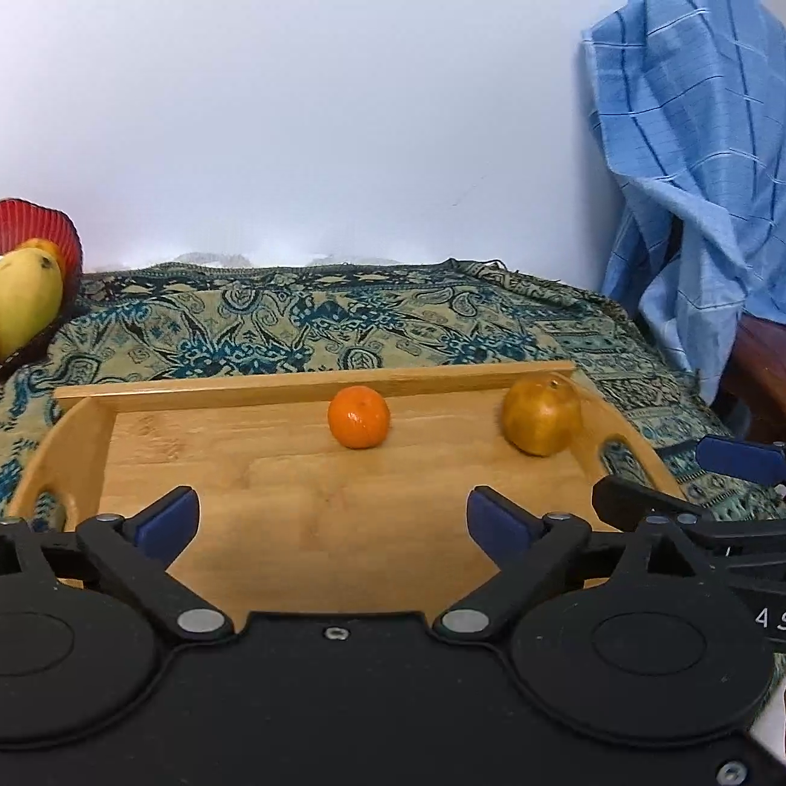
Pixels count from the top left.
I'd like the distance from the camera to the larger yellow-brown orange.
Answer:
The larger yellow-brown orange appears at a camera distance of 9.8 inches.
Does the small orange tangerine have a width larger than 0.61 inches? (yes/no)
Answer:
Yes
hey which is further back, the small orange tangerine or the mango
Answer:
Out of the small orange tangerine and the mango, the one further from the camera is the mango.
What depth does the camera see the wooden tray at?
Answer:
The wooden tray is at a depth of 9.2 inches.
